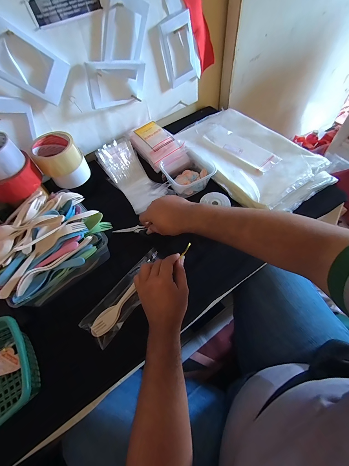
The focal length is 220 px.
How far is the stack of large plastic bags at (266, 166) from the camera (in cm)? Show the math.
Edges: (184, 129), (311, 196)
True size ≈ 39.3 cm
Size in the image = √((311 − 184)² + (196 − 129)²) = 144 px
Depth = focal length × true size ÷ size in the image = 220 × 39.3 ÷ 144 = 60.0 cm
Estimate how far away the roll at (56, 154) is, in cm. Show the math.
Edges: (43, 134), (67, 174)
True size ≈ 10.6 cm
Size in the image = √((67 − 43)² + (174 − 134)²) = 47 px
Depth = focal length × true size ÷ size in the image = 220 × 10.6 ÷ 47 = 49.6 cm
